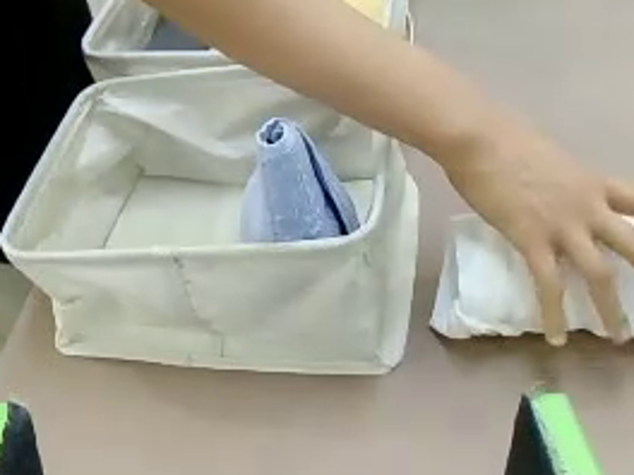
Taking depth into account, pixel column 618, row 375 and pixel column 42, row 317 are 46 centimeters apart.
The real-world distance between pixel column 18, row 183 and pixel column 289, row 325 is approximately 37 centimeters.
Depth-wise, pixel column 42, row 317 exceeds pixel column 498, row 461 by 14 centimeters.
The z-distance from the camera to pixel column 618, row 375 is 60 centimeters.
